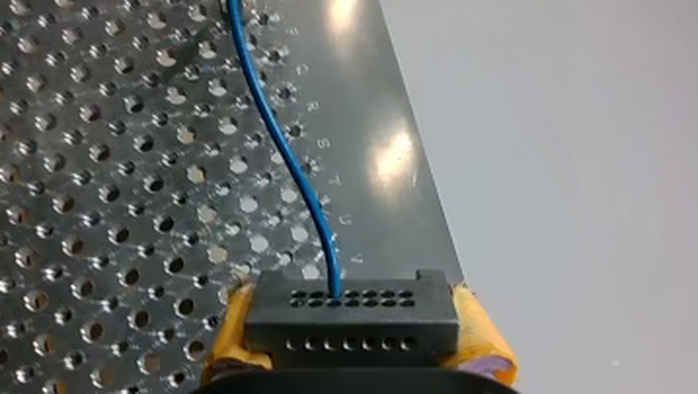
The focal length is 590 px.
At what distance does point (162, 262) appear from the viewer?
266 millimetres

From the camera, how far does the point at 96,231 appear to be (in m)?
0.265

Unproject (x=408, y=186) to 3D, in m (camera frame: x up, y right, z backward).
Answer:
(0.005, 0.030, -0.293)

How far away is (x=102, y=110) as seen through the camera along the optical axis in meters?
0.278

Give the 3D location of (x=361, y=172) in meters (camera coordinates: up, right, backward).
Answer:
(0.012, 0.006, -0.291)

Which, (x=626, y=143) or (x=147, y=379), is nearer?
(x=147, y=379)

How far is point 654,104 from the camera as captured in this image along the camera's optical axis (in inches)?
12.94

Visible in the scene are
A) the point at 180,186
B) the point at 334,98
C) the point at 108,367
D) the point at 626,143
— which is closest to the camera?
the point at 108,367

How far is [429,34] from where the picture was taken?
317 mm

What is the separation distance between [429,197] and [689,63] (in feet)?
0.573

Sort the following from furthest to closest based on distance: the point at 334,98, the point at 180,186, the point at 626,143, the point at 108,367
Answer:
the point at 626,143, the point at 334,98, the point at 180,186, the point at 108,367

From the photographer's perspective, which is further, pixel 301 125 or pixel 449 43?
pixel 449 43

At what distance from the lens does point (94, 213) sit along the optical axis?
0.267m

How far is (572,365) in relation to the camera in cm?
29.1

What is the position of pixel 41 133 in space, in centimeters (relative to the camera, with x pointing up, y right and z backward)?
(2.9, -14.1, -27.1)

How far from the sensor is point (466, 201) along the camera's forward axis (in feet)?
0.982

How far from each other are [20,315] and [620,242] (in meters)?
0.291

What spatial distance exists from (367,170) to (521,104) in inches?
3.66

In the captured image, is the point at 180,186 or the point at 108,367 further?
the point at 180,186

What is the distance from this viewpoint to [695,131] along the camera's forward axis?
0.329 m

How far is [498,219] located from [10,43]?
0.250 meters

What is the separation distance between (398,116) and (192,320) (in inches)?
5.58

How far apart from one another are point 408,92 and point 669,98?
0.486ft
